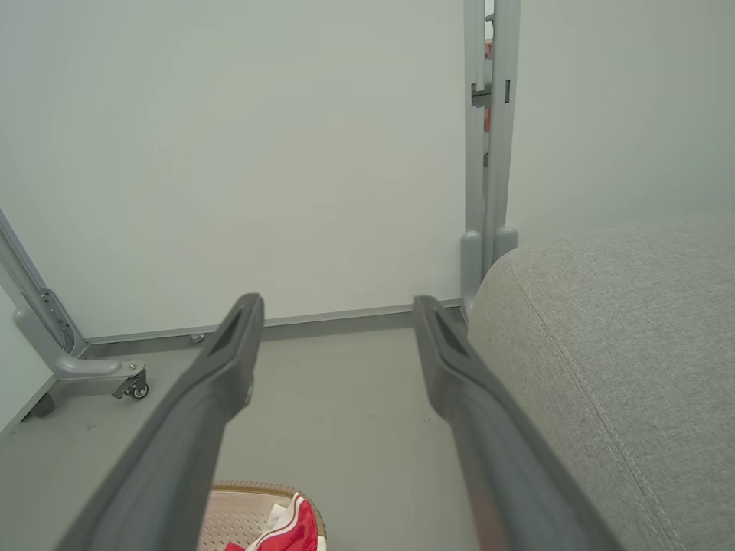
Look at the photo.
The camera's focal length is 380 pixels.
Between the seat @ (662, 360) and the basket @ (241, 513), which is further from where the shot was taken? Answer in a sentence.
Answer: Out of the basket @ (241, 513) and the seat @ (662, 360), the one further from the camera is the basket.
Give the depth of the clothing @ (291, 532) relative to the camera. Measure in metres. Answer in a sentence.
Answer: Seen from the camera, the clothing @ (291, 532) lies at a depth of 0.390m.
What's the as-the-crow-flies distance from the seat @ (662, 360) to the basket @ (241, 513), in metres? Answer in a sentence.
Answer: The 3D distance between the seat @ (662, 360) and the basket @ (241, 513) comes to 0.458m.
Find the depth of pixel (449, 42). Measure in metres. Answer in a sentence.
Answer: Pixel (449, 42) has a depth from the camera of 0.588m.
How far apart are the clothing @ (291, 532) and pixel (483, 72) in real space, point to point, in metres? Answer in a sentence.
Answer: The real-world distance between the clothing @ (291, 532) and pixel (483, 72) is approximately 0.693m.
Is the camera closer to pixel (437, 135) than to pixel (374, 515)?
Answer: No.
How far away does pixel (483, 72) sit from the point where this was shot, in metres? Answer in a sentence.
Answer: Pixel (483, 72) is at a depth of 0.614m.
